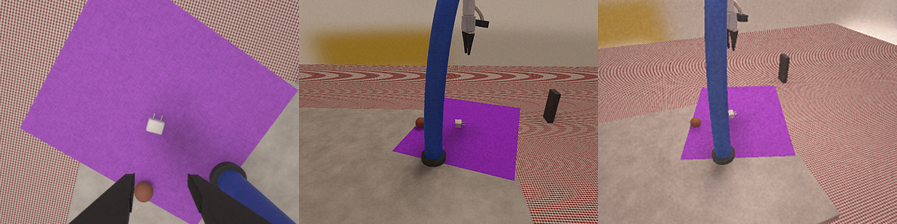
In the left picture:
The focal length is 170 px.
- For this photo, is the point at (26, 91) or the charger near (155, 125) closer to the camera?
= charger near (155, 125)
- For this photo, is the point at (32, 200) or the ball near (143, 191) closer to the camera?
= ball near (143, 191)
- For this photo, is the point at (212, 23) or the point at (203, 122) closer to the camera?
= point at (203, 122)
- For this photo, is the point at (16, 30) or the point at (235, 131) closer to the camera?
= point at (235, 131)
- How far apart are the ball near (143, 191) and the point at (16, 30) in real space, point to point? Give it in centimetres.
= 150.8
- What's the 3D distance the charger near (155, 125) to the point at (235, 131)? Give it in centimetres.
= 20.6
